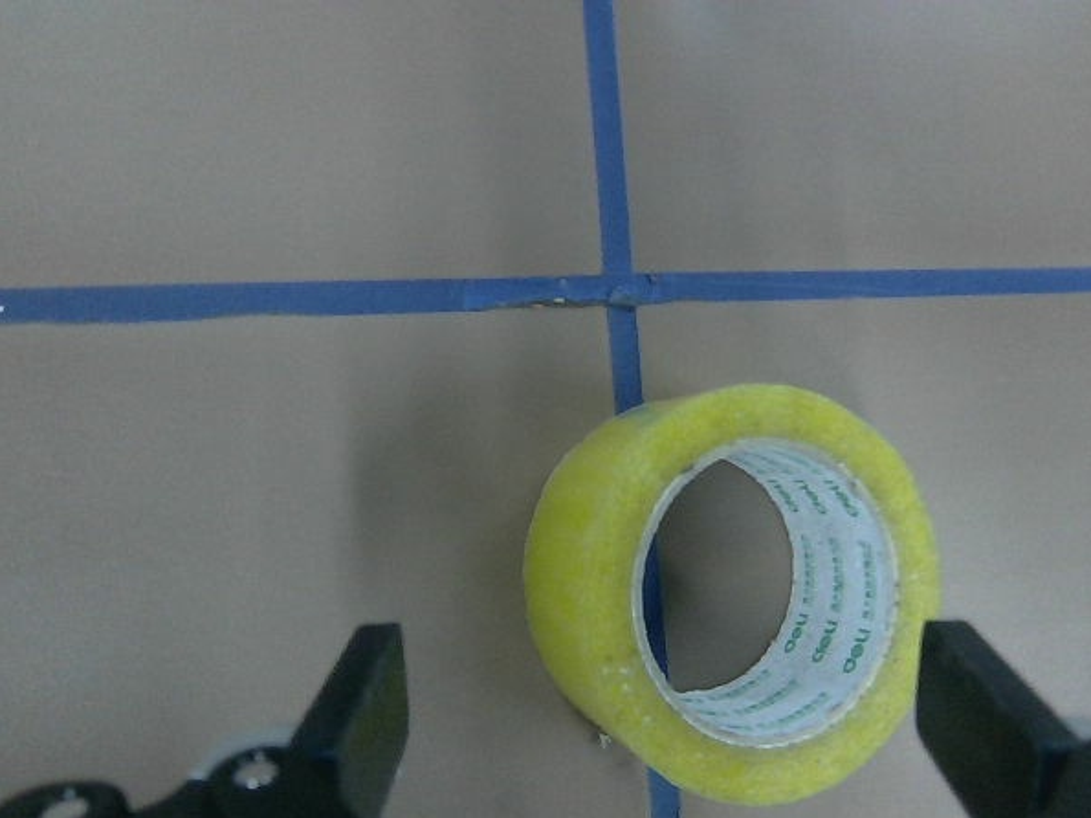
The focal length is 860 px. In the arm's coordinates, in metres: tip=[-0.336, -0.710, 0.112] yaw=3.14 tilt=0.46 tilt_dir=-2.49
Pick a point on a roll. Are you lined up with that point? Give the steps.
Roll: at (776, 734)
Going straight down, the gripper lands at: (559, 605)
Gap right in the image ≈ 0.060 m
Gap up in the image ≈ -0.037 m
Image right, in the arm's axes = (cos(yaw), sin(yaw)) = (cos(3.14), sin(3.14)) = (-1.000, 0.002)
Image up, in the arm's axes = (-sin(yaw), cos(yaw)) = (-0.002, -1.000)
Move = gap right × image right + gap up × image up = 0.060 × (-1.000, 0.002) + (-0.037) × (-0.002, -1.000) = (-0.060, 0.037) m
New position = tip + move = (-0.336, -0.710) + (-0.060, 0.037) = (-0.396, -0.673) m
Distance to move = √((-0.060)² + 0.037²) = 0.070 m
Lined up (within 0.02 m)? 0.070 ≥ 0.02, so no
